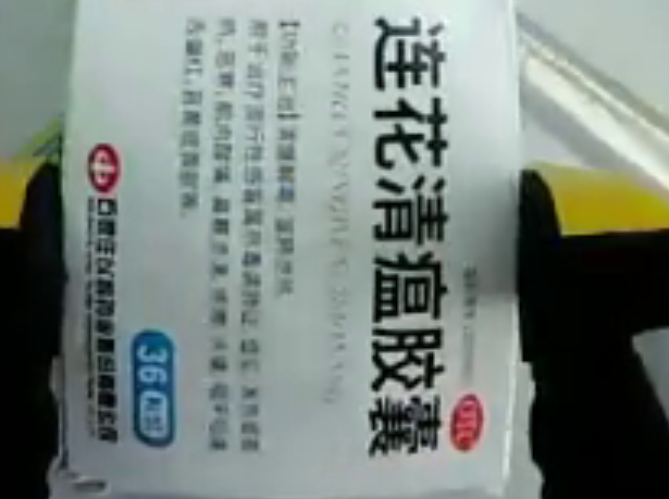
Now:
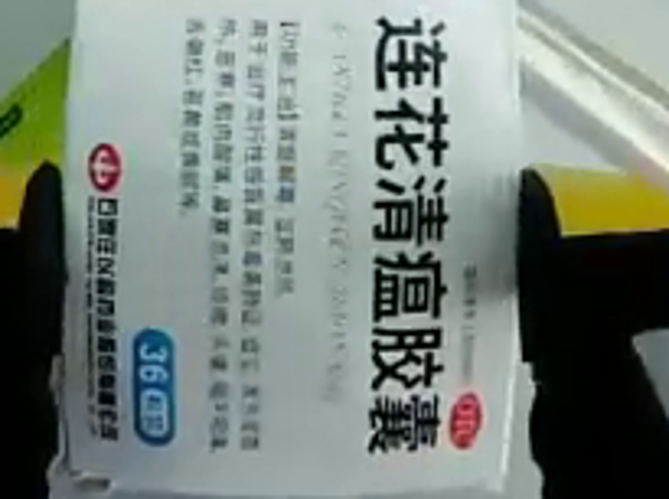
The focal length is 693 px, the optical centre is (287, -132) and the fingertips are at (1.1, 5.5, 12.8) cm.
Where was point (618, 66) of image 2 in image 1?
[619, 90]
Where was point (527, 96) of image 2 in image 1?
[528, 108]
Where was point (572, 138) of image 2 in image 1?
[574, 155]
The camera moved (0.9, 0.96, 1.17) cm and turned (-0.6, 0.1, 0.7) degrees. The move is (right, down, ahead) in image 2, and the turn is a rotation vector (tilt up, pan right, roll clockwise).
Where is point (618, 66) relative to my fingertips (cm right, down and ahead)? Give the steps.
In image 1: (619, 90)
Lens distortion: too large to triangulate
Depth by eye ≈ 15.6 cm
Right of the camera ≈ 8.4 cm
Down from the camera ≈ 5.0 cm
From the fingertips = (right, down, depth) − fingertips = (8.4, 5.0, 15.6) − (1.1, 5.5, 12.8) = (7.3, -0.5, 2.8) cm
Between the fingers? no
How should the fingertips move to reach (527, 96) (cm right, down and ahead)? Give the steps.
In image 1: (528, 108)
Lens distortion: too large to triangulate
Depth by eye ≈ 15.8 cm
Right of the camera ≈ 5.9 cm
Down from the camera ≈ 5.7 cm
From the fingertips = (right, down, depth) − fingertips = (5.9, 5.7, 15.8) − (1.1, 5.5, 12.8) = (4.8, 0.2, 3.0) cm
Between the fingers? no
